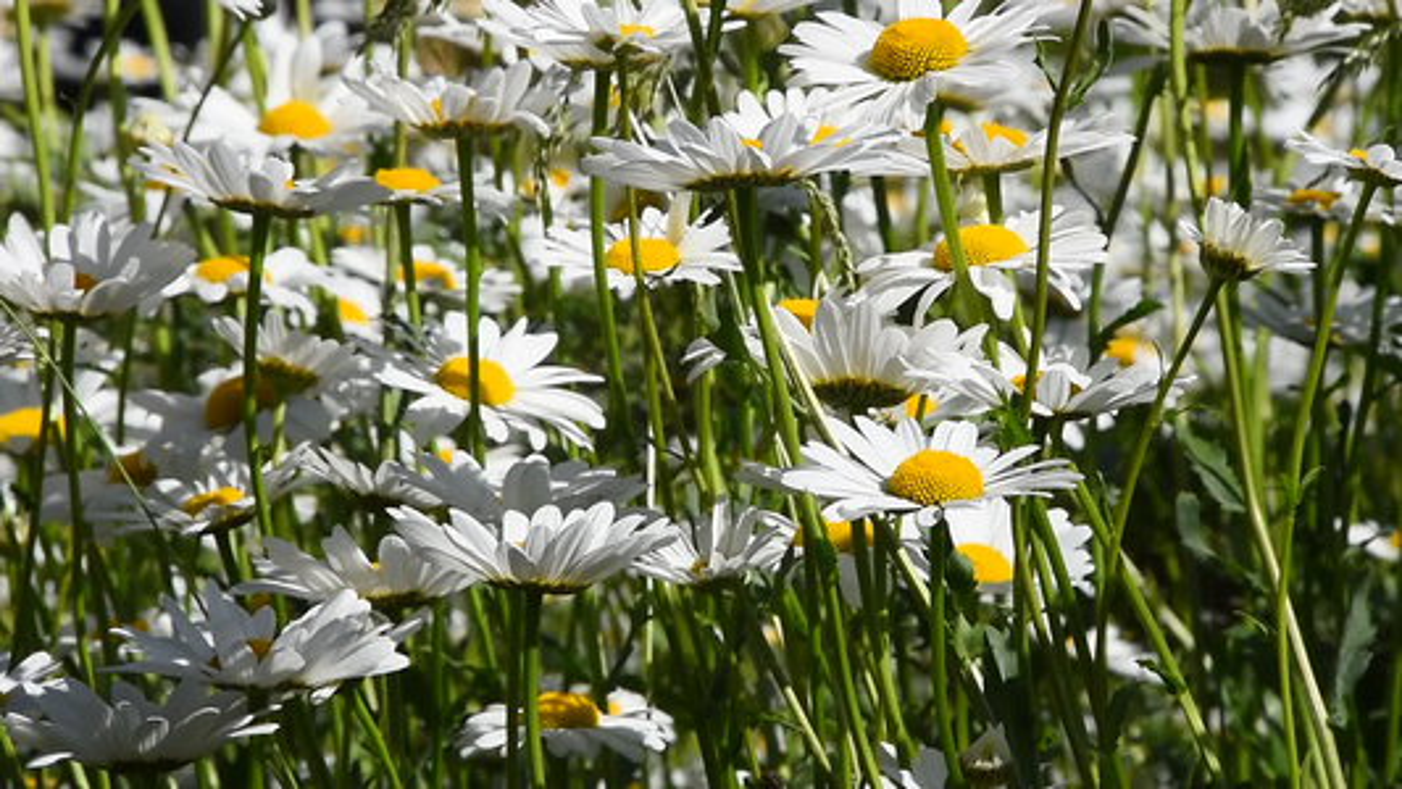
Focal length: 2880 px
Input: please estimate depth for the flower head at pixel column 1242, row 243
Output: 0.493 m
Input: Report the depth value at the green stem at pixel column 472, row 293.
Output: 0.550 m
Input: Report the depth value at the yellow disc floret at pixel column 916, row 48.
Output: 0.519 m
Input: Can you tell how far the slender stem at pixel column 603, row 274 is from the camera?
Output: 0.543 m
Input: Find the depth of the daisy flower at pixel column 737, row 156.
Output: 0.495 m
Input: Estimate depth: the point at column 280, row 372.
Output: 0.610 m
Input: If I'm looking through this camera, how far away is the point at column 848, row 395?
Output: 0.520 m
